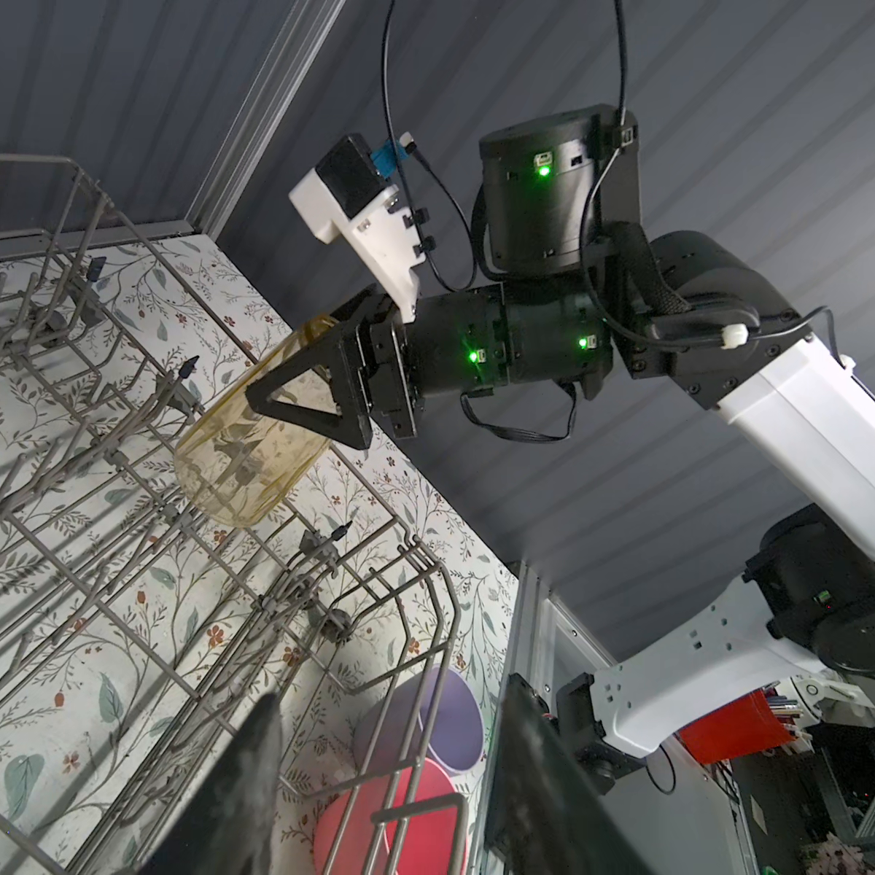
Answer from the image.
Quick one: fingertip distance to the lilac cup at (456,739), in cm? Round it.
38 centimeters.
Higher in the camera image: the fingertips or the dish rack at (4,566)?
The dish rack at (4,566).
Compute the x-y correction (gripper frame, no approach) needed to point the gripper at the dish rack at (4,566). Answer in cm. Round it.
27 centimeters to the left; 14 centimeters down.
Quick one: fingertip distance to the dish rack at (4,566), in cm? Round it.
37 centimeters.
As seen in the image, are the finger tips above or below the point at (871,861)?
Above.
